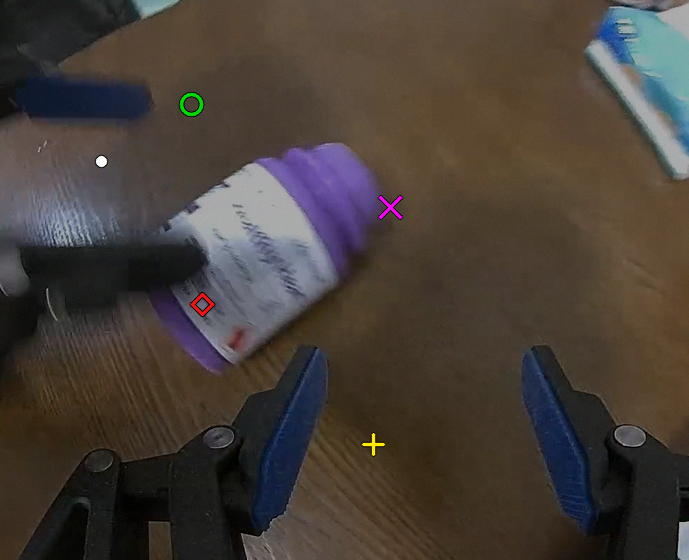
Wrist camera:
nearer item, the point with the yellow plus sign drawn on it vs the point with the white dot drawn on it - The point with the yellow plus sign drawn on it
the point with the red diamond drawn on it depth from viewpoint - 15.5 centimetres
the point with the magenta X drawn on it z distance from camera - 22.4 centimetres
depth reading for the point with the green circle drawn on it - 25.1 centimetres
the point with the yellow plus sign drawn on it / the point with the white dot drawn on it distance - 22.7 centimetres
